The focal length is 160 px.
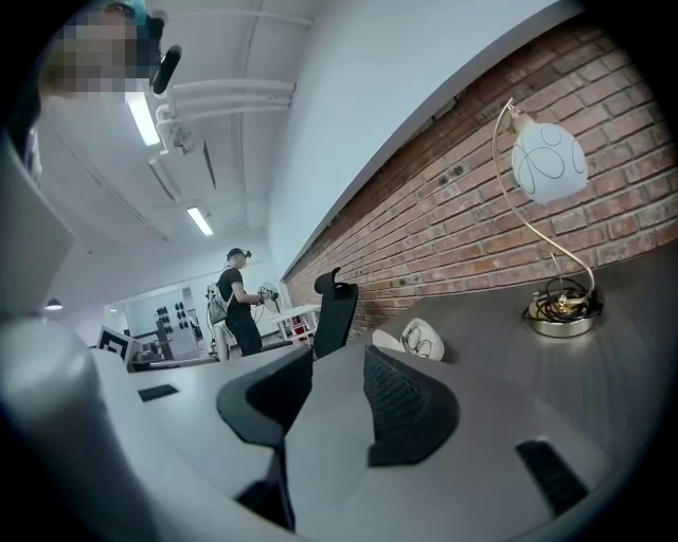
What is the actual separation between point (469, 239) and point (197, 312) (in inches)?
212.56

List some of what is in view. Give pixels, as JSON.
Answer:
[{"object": "glasses", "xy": [426, 342]}]

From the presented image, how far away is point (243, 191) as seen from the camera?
2.785 m

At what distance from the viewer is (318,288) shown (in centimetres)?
120.7

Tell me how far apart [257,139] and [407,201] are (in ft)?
7.849

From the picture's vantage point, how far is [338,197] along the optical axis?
94.0 cm

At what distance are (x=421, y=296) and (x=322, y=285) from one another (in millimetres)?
659

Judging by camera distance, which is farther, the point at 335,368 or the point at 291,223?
the point at 291,223

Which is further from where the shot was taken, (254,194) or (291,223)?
(254,194)

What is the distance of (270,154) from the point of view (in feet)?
6.951

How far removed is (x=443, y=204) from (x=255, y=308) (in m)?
4.649

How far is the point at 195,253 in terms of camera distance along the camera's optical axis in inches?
143.19

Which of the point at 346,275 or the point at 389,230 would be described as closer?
the point at 389,230

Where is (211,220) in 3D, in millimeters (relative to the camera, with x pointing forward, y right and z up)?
(3189, -3104, 1135)

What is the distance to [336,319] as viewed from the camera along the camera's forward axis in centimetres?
101.6

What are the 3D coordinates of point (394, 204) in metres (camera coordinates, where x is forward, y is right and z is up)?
(0.764, 0.286, 0.322)

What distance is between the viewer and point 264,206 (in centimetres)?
353.7

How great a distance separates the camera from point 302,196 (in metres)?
1.446
